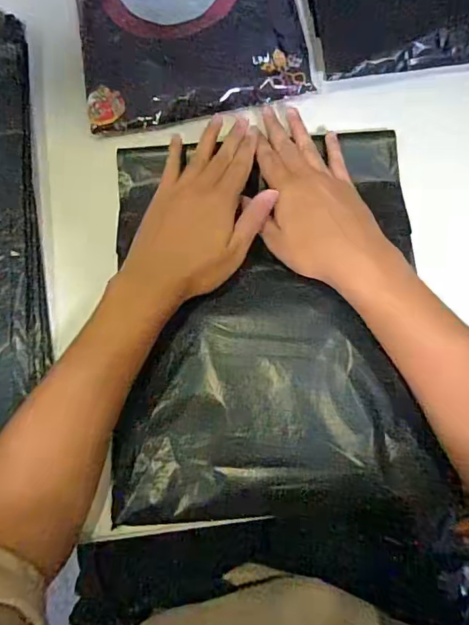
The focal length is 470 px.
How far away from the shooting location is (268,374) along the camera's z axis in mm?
412

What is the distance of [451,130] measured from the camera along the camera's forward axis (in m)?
0.562

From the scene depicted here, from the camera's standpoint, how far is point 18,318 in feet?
1.403

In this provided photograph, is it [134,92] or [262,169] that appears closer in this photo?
[262,169]

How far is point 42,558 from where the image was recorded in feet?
1.181

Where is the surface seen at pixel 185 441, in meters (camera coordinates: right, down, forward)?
(-0.040, 0.104, 0.411)

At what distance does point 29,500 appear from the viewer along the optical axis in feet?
1.124

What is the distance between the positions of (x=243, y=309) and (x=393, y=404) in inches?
5.81

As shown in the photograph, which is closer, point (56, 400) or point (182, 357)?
point (56, 400)

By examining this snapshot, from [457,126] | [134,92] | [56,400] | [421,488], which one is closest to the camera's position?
[56,400]

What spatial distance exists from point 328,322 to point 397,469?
0.417 feet

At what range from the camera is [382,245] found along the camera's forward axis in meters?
0.380

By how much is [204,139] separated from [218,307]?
162 mm

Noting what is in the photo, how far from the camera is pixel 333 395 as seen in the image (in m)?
0.413

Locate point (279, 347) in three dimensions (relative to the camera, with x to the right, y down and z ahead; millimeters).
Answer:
(39, 29, 415)

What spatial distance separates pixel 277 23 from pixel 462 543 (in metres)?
0.510

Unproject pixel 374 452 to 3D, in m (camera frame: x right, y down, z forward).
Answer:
(0.114, 0.111, 0.401)

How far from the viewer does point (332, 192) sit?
0.387 m

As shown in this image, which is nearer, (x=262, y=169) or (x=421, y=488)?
(x=421, y=488)

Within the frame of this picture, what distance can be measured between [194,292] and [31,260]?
16.9cm

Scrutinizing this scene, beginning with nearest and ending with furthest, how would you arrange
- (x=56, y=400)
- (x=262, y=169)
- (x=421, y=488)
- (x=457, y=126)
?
(x=56, y=400) → (x=421, y=488) → (x=262, y=169) → (x=457, y=126)

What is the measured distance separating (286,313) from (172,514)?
0.611ft

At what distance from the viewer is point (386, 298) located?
370 mm
